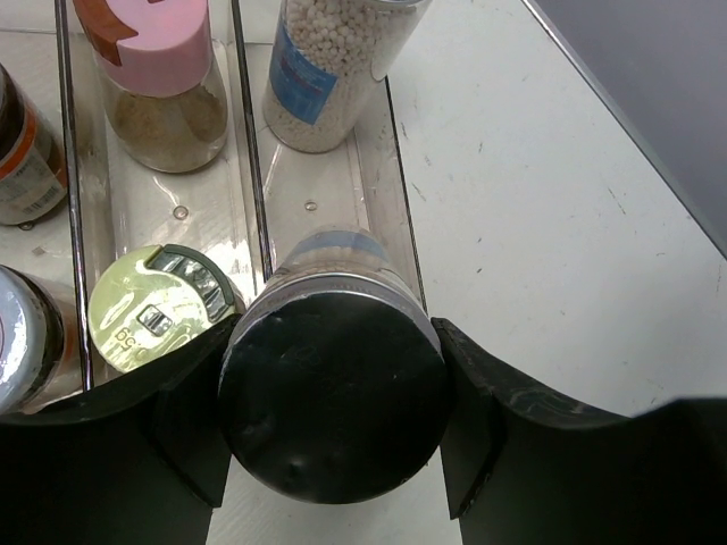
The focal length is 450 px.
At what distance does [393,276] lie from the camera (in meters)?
0.135

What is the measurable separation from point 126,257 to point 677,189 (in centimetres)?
46.3

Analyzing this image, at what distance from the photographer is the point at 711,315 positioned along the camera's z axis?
14.48 inches

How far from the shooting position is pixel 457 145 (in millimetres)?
323

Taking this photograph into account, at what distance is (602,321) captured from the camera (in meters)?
0.336

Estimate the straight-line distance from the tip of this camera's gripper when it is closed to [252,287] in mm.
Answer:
129

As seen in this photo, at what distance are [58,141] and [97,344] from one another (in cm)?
13.5

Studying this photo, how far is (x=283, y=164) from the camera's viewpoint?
0.284 meters

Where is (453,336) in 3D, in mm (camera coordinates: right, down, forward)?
(27, 16, 122)

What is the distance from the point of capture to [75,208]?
19.1 cm

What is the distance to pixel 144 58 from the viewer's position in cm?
16.4

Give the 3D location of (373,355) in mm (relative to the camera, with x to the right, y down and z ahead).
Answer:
(4, 18, 100)

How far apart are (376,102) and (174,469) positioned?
9.11 inches

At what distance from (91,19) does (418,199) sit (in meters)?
0.208

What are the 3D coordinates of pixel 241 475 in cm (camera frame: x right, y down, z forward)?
(-6.4, 11.2, 25.1)

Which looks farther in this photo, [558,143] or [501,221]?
[558,143]

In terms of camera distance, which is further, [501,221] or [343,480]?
[501,221]

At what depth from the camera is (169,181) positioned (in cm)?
26.2

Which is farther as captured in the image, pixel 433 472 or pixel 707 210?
pixel 707 210

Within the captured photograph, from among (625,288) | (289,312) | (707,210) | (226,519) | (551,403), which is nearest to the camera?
(551,403)

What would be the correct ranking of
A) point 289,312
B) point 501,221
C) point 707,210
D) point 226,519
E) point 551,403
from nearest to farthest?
point 551,403
point 289,312
point 226,519
point 501,221
point 707,210

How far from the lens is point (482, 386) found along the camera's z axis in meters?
0.089

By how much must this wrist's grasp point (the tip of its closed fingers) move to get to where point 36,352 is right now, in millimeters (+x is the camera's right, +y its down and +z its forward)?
(-105, 10, 3)

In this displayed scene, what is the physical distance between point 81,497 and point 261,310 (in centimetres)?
4.9

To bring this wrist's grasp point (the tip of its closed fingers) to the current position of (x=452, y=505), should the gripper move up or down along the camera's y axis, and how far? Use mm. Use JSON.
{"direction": "down", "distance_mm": 42}

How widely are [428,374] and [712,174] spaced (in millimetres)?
437

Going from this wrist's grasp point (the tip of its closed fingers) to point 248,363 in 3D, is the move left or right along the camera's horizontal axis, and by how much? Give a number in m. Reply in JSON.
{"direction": "left", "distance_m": 0.018}
